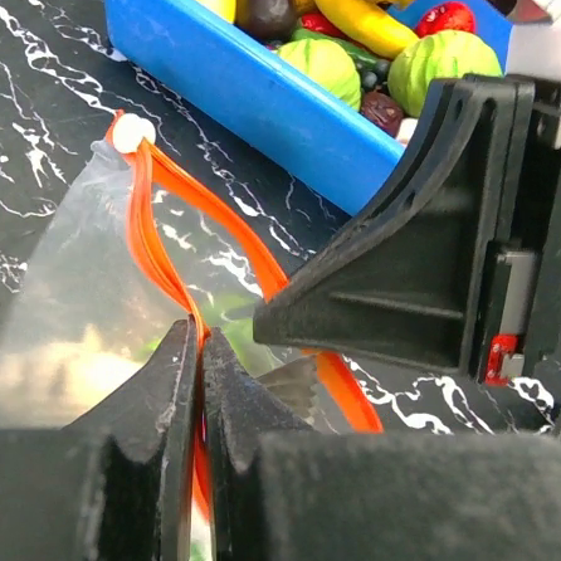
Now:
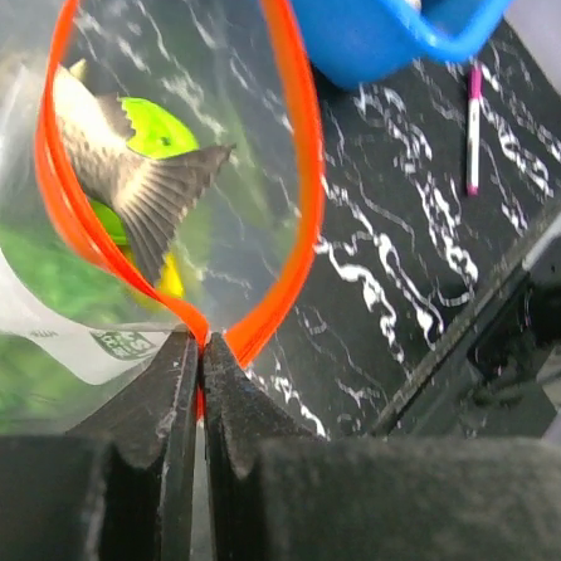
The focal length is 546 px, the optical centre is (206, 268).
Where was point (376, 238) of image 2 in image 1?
[438, 379]
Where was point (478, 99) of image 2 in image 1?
hidden
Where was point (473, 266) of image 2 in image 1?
[546, 392]
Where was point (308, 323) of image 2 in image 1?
hidden
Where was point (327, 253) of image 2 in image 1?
[390, 403]
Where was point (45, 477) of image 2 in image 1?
on the gripper
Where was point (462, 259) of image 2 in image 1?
[533, 387]
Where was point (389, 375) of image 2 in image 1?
hidden
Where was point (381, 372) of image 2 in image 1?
hidden
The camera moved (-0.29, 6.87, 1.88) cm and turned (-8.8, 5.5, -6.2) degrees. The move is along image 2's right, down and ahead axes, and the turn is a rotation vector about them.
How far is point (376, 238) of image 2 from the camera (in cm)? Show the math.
In image 1: (438, 379)
Lens distortion: small
With the camera's turn undone = (438, 379) rotated by (8.8, -5.5, 6.2) degrees = (366, 312)
Parallax in y = 312 - 238 = 74 px
Pixels from centre = 312 - 268 = 44 px
Depth = (focal length * move down - pixels from centre * move ahead) / parallax = (546 * 6.87 - 44 * 1.88) / 74 = (3751.02 - 82.72) / 74 = 3668.3 / 74 = 49.6 cm
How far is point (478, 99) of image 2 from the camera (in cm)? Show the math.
In image 1: hidden, so can't triangulate
Depth: about 55.7 cm
